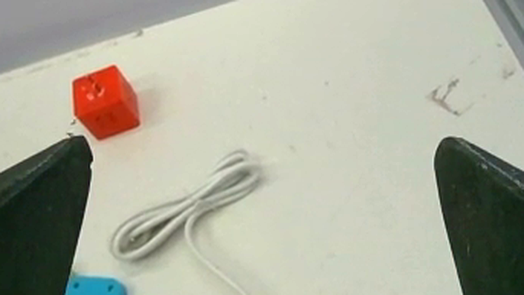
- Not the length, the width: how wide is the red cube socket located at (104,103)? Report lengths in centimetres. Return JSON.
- {"result_cm": 7.5}
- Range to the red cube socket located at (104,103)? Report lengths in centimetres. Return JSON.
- {"result_cm": 70.2}
